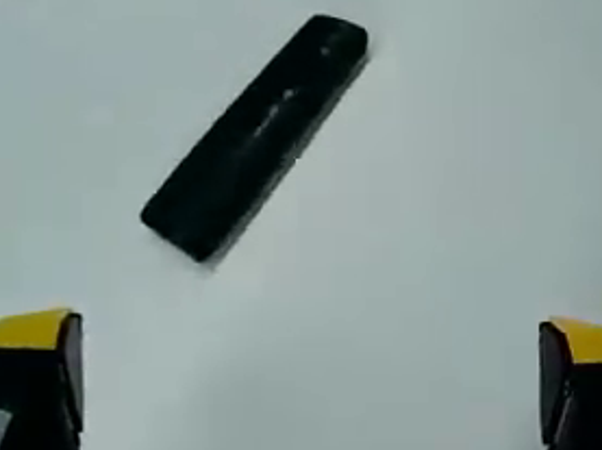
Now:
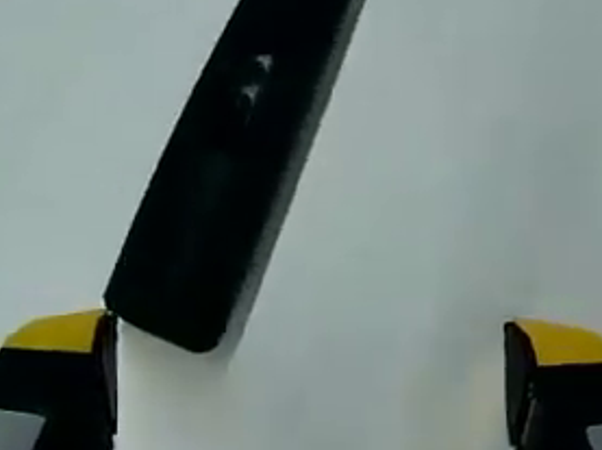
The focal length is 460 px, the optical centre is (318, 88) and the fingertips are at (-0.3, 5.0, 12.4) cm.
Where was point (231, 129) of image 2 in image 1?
[257, 130]
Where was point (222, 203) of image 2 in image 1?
[240, 171]
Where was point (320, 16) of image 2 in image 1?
[331, 71]
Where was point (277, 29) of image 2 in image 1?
[299, 75]
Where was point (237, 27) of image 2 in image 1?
[272, 69]
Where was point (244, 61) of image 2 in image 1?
[273, 90]
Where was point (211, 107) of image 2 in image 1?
[246, 112]
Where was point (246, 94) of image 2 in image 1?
[269, 110]
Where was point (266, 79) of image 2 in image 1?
[284, 104]
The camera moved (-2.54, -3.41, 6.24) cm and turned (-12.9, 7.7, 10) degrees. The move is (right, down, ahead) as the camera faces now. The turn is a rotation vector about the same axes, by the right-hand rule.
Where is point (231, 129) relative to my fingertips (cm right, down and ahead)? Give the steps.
Same point in image 1: (257, 130)
Lens distortion: small
Corrected for the turn = (257, 130) rotated by (12.9, -7.7, -10) degrees = (192, 42)
Shift in y = 42 − 129 = -87 px
Pixels from centre = 42 − 88 = -46 px
Depth = (focal length × move down − pixels from centre × move ahead) / shift = (460 × (-3.41) − (-46) × 6.24) / (-87) = (-1568.6 − (-287.04)) / (-87) = -1281.56 / (-87) = 14.7 cm
Right of the camera = (x − centre x) × depth / focal length = (231 − 318) × 14.7 / 460 = -2.8 cm
Down from the camera = (y − centre y) × depth / focal length = (129 − 88) × 14.7 / 460 = 1.3 cm
Offset = (right, down, depth) − fingertips = (-2.8, 1.3, 14.7) − (-0.3, 5.0, 12.4) = (-2.5, -3.7, 2.3) cm
Would the fingertips close on that exact spot? no
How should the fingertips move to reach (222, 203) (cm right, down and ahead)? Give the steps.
Same point in image 1: (240, 171)
Lens distortion: small
Corrected for the turn = (240, 171) rotated by (12.9, -7.7, -10) degrees = (184, 86)
Shift in y = 86 − 203 = -117 px
Pixels from centre = 86 − 88 = -2 px
Depth = (focal length × move down − pixels from centre × move ahead) / shift = (460 × (-3.41) − (-2) × 6.24) / (-117) = (-1568.6 − (-12.48)) / (-117) = -1556.12 / (-117) = 13.3 cm
Right of the camera = (x − centre x) × depth / focal length = (222 − 318) × 13.3 / 460 = -2.8 cm
Down from the camera = (y − centre y) × depth / focal length = (203 − 88) × 13.3 / 460 = 3.3 cm
Offset = (right, down, depth) − fingertips = (-2.8, 3.3, 13.3) − (-0.3, 5.0, 12.4) = (-2.5, -1.7, 0.9) cm
Would the fingertips close on that exact spot? maybe
